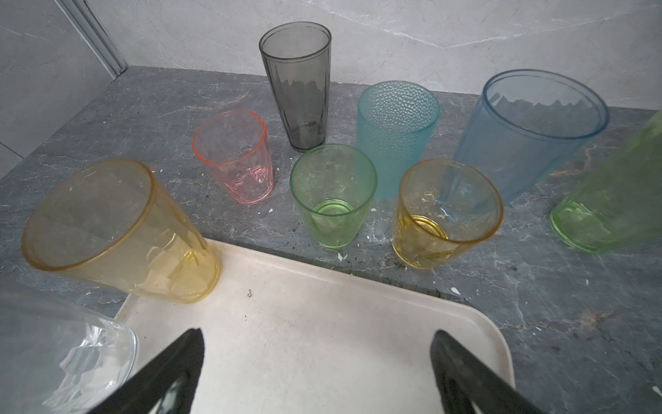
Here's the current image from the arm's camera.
<question>my fingertips and the tray at (322, 341), less than 0.1 meters apart? (Y/N)</question>
<answer>N</answer>
